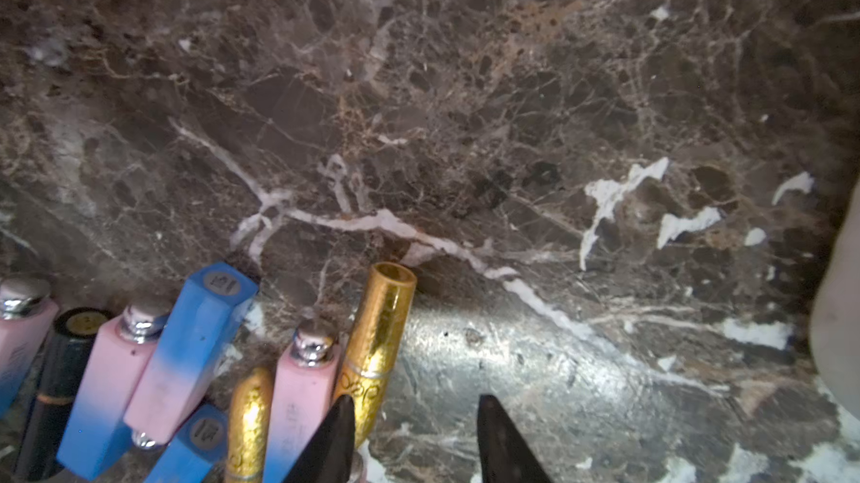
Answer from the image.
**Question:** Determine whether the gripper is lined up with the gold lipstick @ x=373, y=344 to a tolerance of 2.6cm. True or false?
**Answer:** True

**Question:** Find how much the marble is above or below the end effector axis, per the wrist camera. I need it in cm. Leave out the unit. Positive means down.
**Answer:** -7.1

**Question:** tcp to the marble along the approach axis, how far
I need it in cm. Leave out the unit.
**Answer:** 6.1

